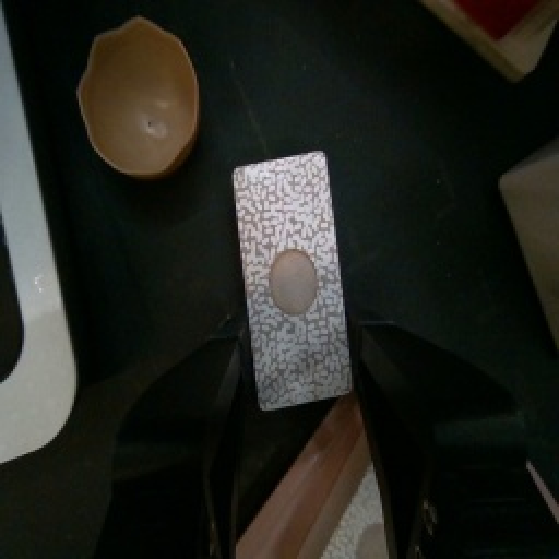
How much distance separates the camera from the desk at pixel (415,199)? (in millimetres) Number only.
156
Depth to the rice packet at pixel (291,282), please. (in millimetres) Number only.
123
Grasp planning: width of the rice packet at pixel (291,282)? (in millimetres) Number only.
34
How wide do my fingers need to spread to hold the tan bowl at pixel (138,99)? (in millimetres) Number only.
42
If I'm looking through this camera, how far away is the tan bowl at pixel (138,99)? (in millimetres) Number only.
138
